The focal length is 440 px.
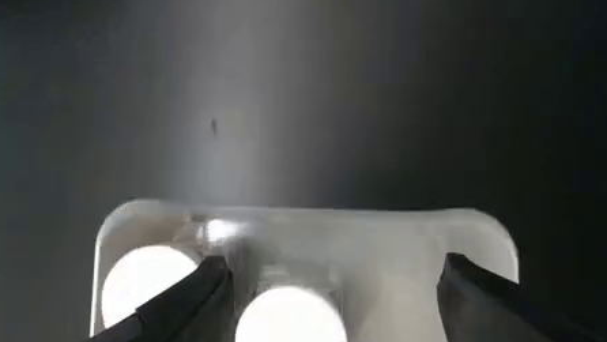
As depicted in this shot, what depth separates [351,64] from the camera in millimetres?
297

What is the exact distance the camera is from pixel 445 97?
11.49 inches

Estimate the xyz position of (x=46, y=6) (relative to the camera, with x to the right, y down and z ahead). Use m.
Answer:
(-0.179, -0.115, 0.310)

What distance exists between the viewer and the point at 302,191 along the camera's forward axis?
289 mm

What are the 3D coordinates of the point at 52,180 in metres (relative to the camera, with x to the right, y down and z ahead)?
(-0.172, 0.007, 0.296)

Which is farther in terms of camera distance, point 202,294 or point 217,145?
point 217,145

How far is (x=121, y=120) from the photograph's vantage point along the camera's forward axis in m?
0.299

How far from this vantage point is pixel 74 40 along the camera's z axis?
1.006 feet

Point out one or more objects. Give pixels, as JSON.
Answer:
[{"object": "white bin", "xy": [474, 247]}]

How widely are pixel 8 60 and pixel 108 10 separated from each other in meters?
0.079

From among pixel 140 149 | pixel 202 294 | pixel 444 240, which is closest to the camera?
pixel 202 294

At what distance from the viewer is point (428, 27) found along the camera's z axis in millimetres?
297

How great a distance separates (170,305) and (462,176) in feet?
0.807

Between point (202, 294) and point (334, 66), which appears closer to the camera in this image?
point (202, 294)

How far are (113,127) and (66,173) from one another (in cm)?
4.6

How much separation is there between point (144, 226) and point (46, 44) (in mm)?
170

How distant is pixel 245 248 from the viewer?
28.3 cm

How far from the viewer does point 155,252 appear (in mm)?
174
